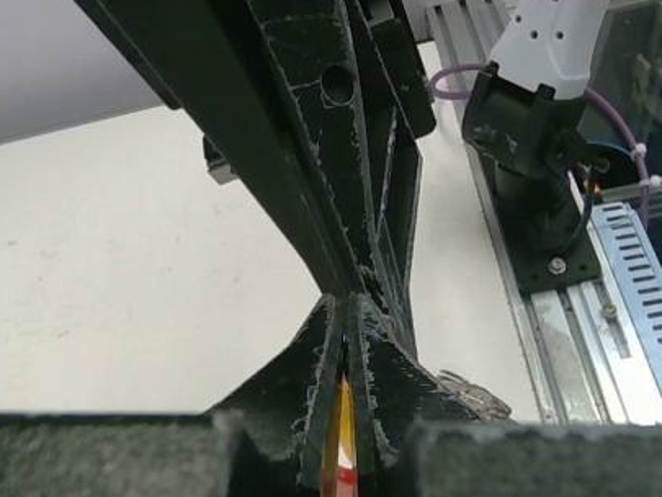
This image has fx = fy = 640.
Q1. I need the actual distance from the point at (226, 381) to the point at (110, 286), not the on-screen one.
A) 3.0 cm B) 9.6 cm C) 17.2 cm D) 5.4 cm
A1. C)

Q2. I want to know how far the point at (327, 85) is from the point at (281, 304).
A) 12.3 cm B) 44.2 cm C) 23.3 cm
A2. B)

Q3. Find the depth of the point at (301, 131).
A) 15.4 cm B) 22.4 cm
A3. A)

Q4. If I'm looking through this camera, how far away is the point at (327, 85)?
A) 15.2 cm B) 7.5 cm
A4. A)

Q5. From this vantage point, how far off is the point at (110, 286)?
A) 63.9 cm B) 100.8 cm
A5. A)

Q6. Estimate depth: the point at (559, 159).
A) 48.2 cm B) 83.1 cm
A6. A)

